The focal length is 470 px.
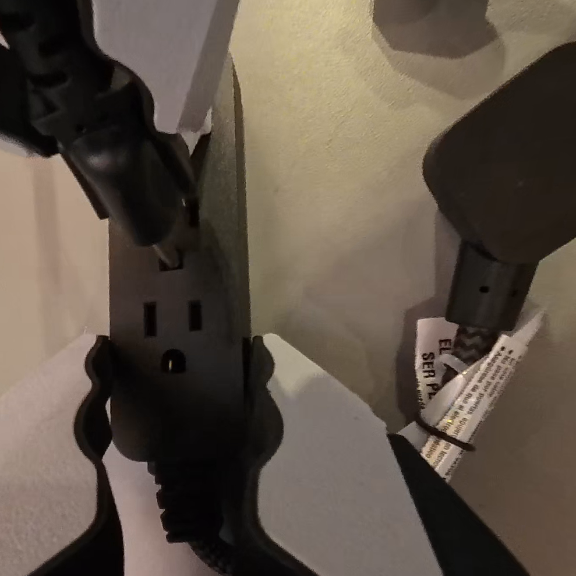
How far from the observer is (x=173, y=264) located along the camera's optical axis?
0.416 ft

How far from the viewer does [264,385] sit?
0.105 metres

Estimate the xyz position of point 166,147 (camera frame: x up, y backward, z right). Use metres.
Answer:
(0.028, -0.102, -0.026)

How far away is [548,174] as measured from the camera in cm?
11.4

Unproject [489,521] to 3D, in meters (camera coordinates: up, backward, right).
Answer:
(-0.065, -0.133, 0.053)

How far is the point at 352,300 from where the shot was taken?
0.151m

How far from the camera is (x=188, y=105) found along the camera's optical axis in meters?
0.087

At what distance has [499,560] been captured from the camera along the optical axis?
70mm

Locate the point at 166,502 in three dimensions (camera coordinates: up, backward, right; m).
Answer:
(-0.059, -0.117, -0.033)

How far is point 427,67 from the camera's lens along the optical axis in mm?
169

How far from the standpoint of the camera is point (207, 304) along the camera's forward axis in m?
0.126

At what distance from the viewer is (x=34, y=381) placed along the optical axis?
0.307ft
